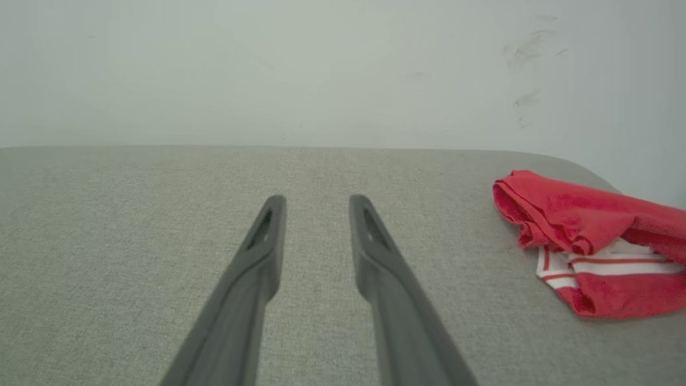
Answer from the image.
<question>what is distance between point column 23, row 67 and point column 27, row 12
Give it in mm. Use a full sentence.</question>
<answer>Point column 23, row 67 and point column 27, row 12 sit about 124 mm from each other.</answer>
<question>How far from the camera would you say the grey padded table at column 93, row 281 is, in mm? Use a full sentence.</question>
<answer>The distance between the lens and the grey padded table at column 93, row 281 is 238 mm.</answer>
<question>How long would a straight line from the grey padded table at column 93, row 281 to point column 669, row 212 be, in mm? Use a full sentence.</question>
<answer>Going straight from the grey padded table at column 93, row 281 to point column 669, row 212 covers 447 mm.</answer>
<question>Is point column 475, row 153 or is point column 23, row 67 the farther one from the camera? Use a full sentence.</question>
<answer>Given point column 475, row 153 and point column 23, row 67, the farther one from the lens is point column 23, row 67.</answer>
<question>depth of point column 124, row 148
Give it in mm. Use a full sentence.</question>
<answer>Point column 124, row 148 lies at roughly 498 mm from the camera.</answer>
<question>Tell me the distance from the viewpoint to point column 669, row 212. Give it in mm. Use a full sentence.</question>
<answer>Point column 669, row 212 is at a depth of 246 mm.</answer>
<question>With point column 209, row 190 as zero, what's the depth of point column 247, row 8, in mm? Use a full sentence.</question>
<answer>The extra depth of point column 247, row 8 over point column 209, row 190 is 200 mm.</answer>
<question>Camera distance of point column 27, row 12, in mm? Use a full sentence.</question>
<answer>The camera is separated from point column 27, row 12 by 561 mm.</answer>
